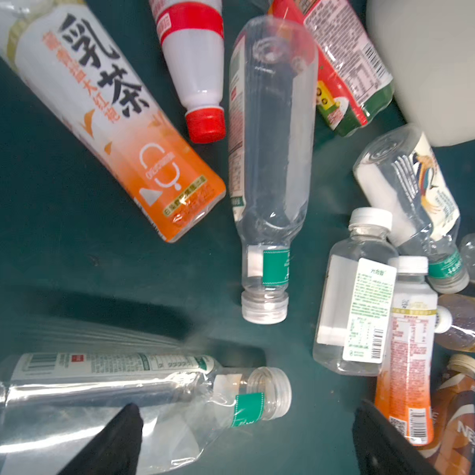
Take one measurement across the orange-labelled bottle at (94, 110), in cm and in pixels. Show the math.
Physical span: about 5.2 cm
Endpoints: (71, 131), (136, 74)
Apparent span = sqrt((136 - 71)^2 + (131 - 74)^2) = 86 px
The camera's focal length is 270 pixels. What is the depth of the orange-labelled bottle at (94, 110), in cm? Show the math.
Depth = focal length * physical span / apparent span = 270 * 5.2 / 86 = 16.3 cm
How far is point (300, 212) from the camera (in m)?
0.201
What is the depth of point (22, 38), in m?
0.142
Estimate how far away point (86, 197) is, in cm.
19.6
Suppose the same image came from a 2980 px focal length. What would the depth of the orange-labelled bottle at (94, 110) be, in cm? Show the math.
Depth = focal length * physical span / apparent span = 2980 * 5.2 / 86 = 180.2 cm
